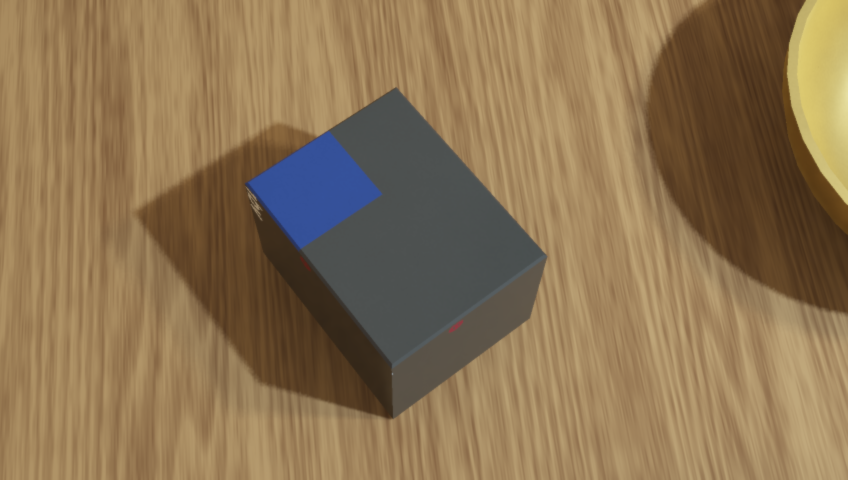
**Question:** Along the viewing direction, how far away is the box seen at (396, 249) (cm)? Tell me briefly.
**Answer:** It's roughly 30.3 centimeters from the lens.

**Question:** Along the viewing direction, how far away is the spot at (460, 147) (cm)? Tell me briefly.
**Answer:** It's roughly 37.3 centimeters from the lens.

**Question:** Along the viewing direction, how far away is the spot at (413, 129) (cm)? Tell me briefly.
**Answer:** It's roughly 32.0 centimeters from the lens.

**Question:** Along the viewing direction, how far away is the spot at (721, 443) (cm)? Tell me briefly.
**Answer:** It's roughly 33.1 centimeters from the lens.

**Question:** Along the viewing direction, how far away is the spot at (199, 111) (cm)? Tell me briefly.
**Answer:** It's roughly 37.8 centimeters from the lens.

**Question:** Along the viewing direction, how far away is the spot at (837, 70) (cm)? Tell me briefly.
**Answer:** It's roughly 37.4 centimeters from the lens.

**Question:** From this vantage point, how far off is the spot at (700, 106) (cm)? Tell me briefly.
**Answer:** The depth is 38.2 centimeters.

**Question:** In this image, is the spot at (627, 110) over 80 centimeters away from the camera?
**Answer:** No.

